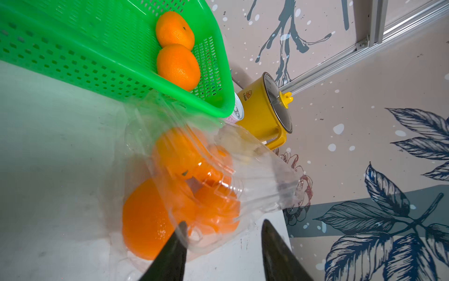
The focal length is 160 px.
**Question:** If this photo were rotated 90 degrees counterclockwise, would the green basket at x=89, y=43 end up nearer the top or bottom?
**Answer:** Bottom

**Question:** To push the green basket at x=89, y=43 off the nearer of the photo's left and right edges, which side of it do I poke, left or right?
**Answer:** Right

